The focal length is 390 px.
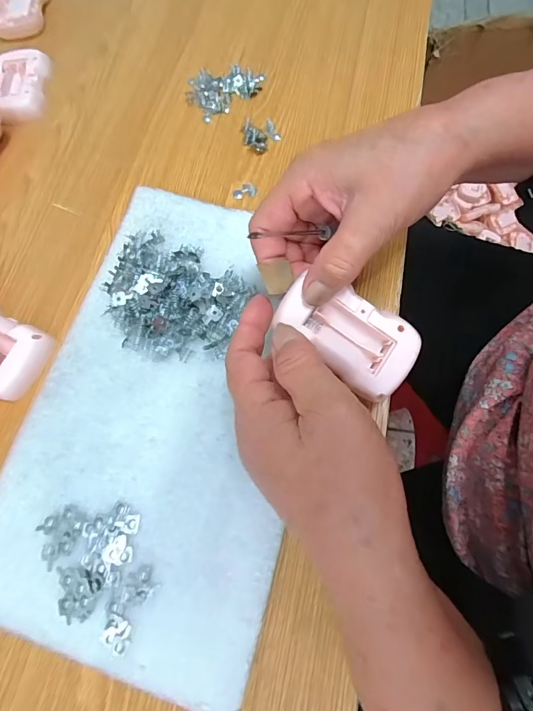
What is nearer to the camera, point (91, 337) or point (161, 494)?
point (161, 494)

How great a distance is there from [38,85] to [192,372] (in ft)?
1.14

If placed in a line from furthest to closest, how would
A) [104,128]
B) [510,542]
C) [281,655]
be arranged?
[104,128], [510,542], [281,655]

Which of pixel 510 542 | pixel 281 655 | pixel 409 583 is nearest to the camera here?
pixel 409 583

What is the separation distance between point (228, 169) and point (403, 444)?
835 mm

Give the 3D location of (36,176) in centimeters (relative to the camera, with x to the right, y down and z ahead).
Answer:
(-21.2, -16.8, 35.5)

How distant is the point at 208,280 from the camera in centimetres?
28.3

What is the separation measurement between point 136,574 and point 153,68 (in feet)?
1.49

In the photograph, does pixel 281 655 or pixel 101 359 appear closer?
pixel 281 655

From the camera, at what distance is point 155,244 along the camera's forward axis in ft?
0.98

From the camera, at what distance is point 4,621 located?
25.8 cm

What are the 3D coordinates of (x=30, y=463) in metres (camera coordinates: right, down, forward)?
(-0.153, 0.067, 0.278)

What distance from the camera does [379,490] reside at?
0.16 metres

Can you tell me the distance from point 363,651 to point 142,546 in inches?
5.75

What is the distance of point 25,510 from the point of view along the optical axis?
0.27 meters

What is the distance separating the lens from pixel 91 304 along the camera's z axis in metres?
0.30

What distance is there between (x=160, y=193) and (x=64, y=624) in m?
0.30

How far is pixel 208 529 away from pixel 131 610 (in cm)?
5.9

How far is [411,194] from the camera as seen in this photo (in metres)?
0.18

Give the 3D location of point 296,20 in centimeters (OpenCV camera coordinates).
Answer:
(3.0, -35.2, 36.0)

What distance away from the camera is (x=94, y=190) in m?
0.34

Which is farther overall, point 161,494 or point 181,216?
point 181,216

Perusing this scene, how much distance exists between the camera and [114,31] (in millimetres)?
406
